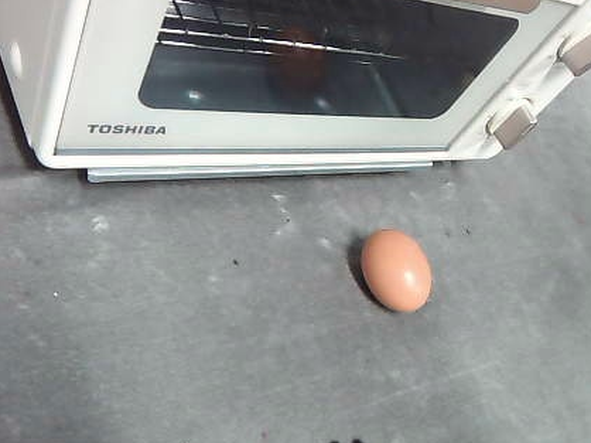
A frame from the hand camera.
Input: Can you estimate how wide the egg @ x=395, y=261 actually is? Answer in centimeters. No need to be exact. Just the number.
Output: 4
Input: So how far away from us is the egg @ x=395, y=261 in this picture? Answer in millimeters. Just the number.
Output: 423
